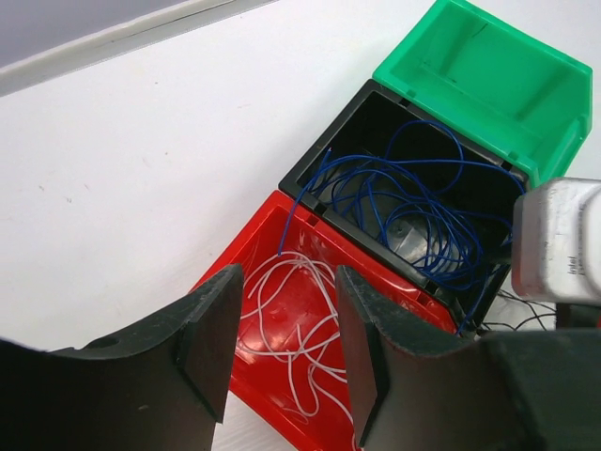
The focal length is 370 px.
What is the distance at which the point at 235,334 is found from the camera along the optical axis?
0.430 ft

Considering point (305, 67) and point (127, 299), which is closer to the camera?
point (127, 299)

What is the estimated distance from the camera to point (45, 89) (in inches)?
14.46

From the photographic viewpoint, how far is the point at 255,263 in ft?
0.921

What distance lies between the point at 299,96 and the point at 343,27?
0.346 ft

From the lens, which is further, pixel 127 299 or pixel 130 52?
pixel 130 52

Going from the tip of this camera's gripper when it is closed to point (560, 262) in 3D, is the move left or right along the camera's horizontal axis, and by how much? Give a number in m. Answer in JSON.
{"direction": "right", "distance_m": 0.114}

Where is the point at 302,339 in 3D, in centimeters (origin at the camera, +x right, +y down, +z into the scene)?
(0.0, 8.8, 29.7)

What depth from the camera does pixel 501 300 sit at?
0.315 metres

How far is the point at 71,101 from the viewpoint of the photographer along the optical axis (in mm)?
364

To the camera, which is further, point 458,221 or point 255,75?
point 255,75

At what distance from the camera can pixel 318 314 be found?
30.3 cm

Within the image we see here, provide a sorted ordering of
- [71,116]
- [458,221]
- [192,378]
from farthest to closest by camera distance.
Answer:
[71,116] → [458,221] → [192,378]

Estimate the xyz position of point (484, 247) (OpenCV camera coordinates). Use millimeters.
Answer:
(157, 15, 317)

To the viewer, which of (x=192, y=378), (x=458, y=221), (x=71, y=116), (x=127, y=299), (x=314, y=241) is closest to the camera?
(x=192, y=378)

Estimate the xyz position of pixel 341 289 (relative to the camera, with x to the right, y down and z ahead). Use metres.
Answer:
(0.013, 0.020, 0.127)

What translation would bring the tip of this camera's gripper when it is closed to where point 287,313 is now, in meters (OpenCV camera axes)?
(-0.007, 0.052, 0.153)

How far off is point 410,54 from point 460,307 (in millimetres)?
221

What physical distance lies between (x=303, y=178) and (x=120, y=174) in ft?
0.618

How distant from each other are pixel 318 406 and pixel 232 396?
6.7 cm

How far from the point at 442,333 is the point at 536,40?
0.359m

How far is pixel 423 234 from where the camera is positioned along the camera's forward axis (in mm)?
331

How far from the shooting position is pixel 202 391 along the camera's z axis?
0.296ft

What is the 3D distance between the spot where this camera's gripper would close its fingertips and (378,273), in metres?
0.115

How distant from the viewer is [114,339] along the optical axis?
0.075 meters

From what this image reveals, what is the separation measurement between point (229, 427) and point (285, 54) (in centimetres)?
35.7

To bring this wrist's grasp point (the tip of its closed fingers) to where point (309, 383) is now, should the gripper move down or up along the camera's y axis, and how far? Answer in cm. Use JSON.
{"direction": "down", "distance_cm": 10.3}
